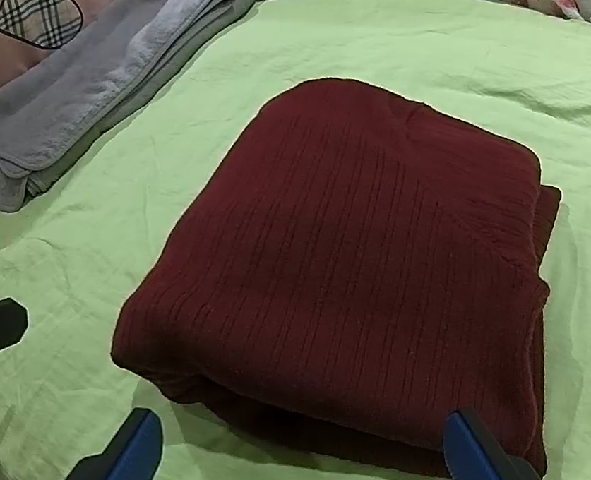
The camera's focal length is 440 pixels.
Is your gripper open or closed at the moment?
My gripper is open.
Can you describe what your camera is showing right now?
A folded dark red ribbed garment lies on a light green sheet, with some grey fabric at the upper left and the tips of my gripper at the bottom edge.
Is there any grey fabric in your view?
Yes, there is grey fabric at the upper left.
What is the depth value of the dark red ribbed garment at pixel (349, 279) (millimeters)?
Approx. 204 mm
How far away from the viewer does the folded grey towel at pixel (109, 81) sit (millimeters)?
Approx. 527 mm
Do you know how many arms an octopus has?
An octopus has eight arms.
